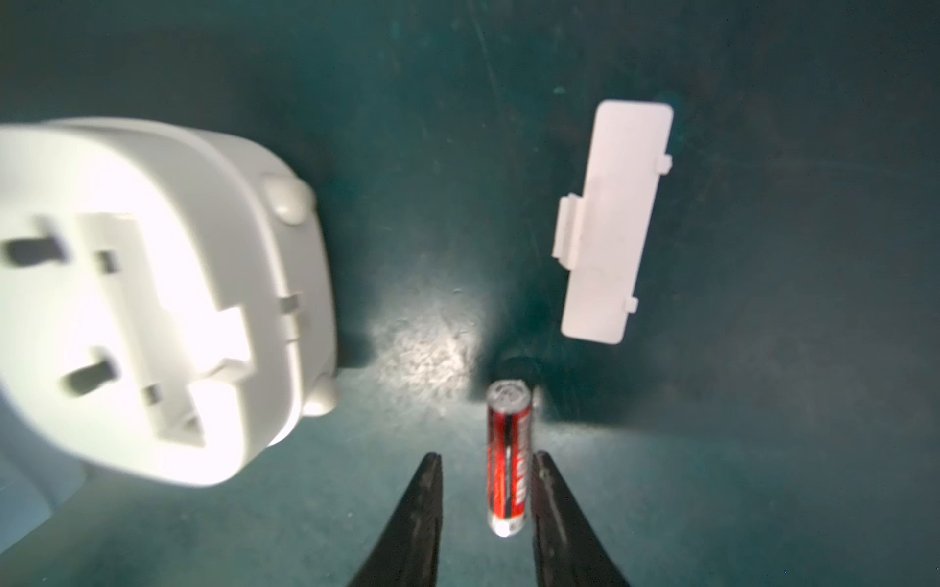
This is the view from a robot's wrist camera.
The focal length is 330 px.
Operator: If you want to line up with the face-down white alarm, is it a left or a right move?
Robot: left
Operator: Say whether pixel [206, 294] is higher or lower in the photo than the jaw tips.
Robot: higher
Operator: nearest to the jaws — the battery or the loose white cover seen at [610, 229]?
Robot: battery
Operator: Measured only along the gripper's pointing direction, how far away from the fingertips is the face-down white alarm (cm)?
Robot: 0.6
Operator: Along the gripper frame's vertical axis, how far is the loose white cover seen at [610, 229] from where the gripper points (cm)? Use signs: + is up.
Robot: 6.1
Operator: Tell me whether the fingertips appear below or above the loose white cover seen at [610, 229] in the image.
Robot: below
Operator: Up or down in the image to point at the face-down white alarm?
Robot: up
